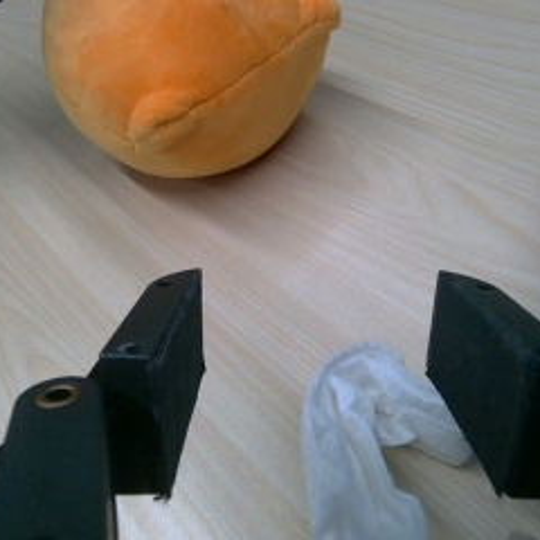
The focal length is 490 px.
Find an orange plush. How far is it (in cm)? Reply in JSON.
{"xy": [181, 75], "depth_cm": 19.0}
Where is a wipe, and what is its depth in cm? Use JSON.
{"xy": [374, 406], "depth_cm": 14.7}
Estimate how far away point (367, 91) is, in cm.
28.3
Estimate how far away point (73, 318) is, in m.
0.219
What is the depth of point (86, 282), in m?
0.232
